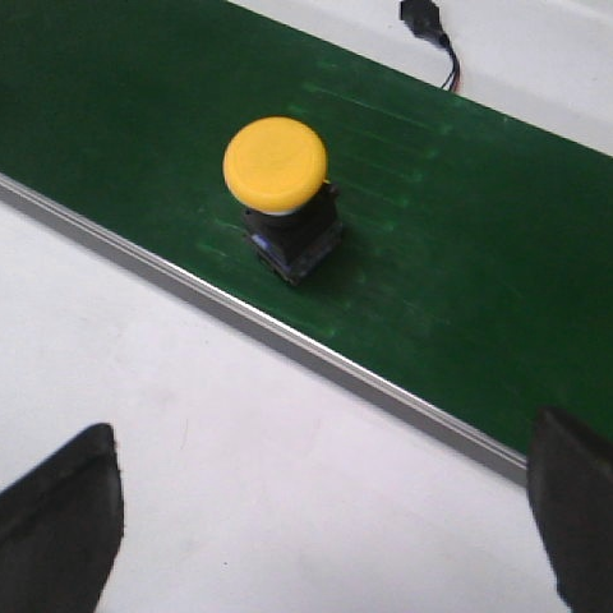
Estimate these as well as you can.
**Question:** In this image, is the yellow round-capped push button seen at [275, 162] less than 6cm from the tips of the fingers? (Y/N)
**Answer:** N

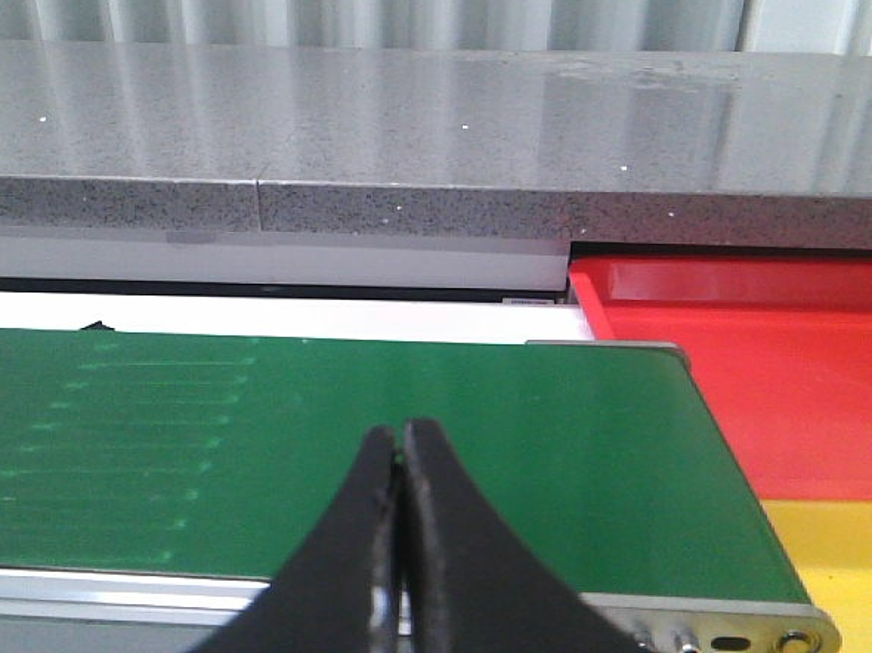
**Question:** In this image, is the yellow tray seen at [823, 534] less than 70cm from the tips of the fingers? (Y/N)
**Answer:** Y

